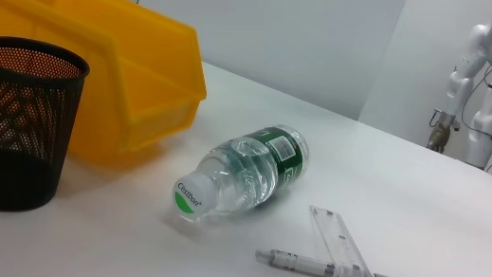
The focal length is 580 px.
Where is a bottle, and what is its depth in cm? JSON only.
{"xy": [242, 172], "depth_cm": 47.2}
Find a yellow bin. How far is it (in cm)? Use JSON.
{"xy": [144, 83], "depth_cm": 60.0}
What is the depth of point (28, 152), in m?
0.41
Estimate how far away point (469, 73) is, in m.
2.21
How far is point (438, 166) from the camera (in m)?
0.77
